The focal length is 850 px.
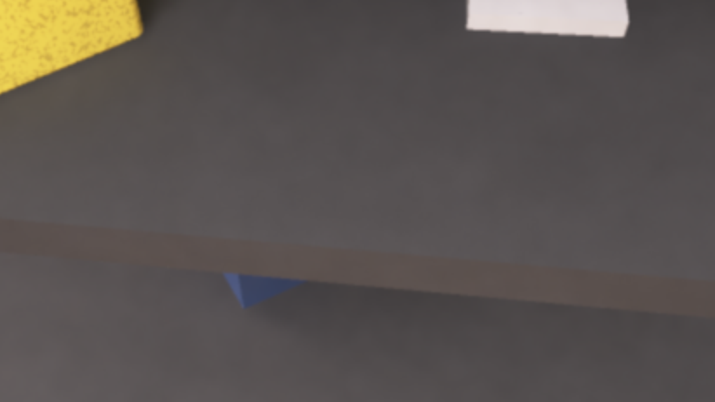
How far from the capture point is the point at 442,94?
0.277 meters

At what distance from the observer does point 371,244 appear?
0.237 meters

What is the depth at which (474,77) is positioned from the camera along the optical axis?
0.927 ft

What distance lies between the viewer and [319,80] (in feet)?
0.921

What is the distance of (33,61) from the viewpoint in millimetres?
273

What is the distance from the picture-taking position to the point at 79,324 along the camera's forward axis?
1.341 feet

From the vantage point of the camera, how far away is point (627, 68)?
28.6cm

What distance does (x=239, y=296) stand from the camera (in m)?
0.414

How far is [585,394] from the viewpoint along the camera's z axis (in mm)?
390
